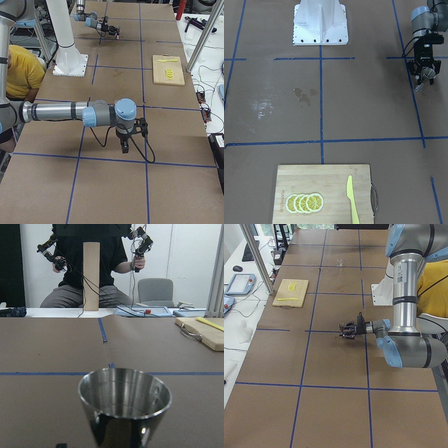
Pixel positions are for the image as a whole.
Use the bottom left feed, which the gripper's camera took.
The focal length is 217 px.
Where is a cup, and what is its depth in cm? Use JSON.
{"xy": [125, 403], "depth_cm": 13.6}
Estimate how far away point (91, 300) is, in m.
1.326
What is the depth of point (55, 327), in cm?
64.2
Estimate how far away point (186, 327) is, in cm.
60.6
